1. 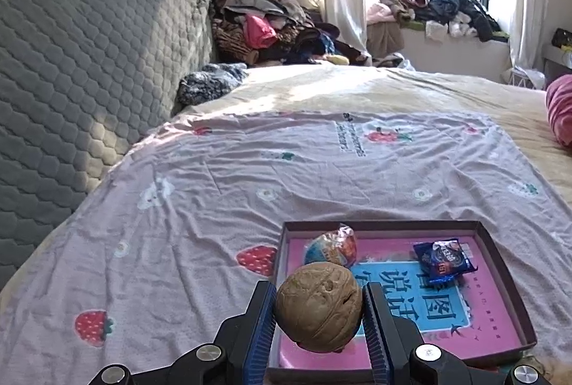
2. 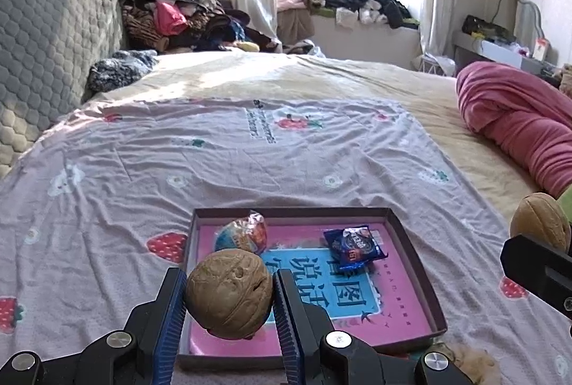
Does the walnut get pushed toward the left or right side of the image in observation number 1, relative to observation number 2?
right
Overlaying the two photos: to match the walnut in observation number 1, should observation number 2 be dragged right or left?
right
